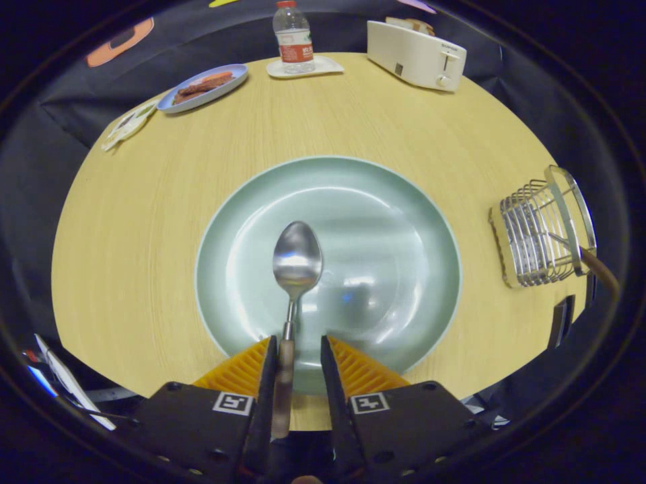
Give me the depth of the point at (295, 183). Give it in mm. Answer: 176 mm, roughly.
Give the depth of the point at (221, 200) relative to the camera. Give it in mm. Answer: About 188 mm from the camera.
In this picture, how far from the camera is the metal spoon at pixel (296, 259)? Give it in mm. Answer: The metal spoon at pixel (296, 259) sits about 155 mm away.
